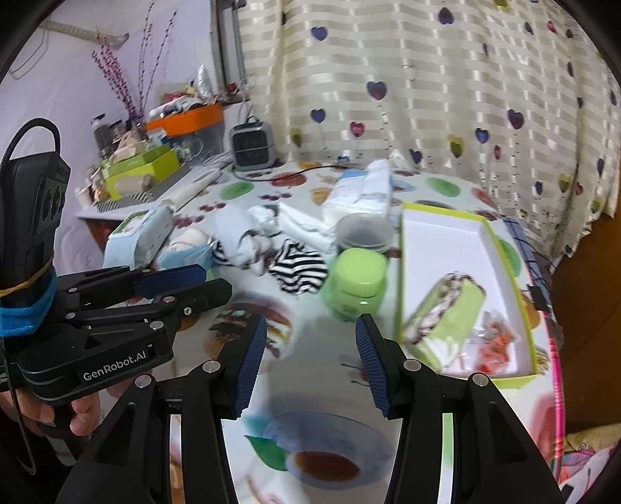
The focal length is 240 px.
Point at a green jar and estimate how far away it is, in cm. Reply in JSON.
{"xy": [357, 283], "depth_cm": 20.4}
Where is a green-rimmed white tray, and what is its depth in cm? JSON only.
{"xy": [446, 237], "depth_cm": 33.1}
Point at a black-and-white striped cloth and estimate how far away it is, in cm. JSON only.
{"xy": [297, 271], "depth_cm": 26.5}
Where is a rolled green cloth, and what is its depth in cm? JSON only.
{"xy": [450, 310], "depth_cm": 19.0}
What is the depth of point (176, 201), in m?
0.458
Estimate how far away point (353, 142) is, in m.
0.653
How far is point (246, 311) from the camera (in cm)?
26.1
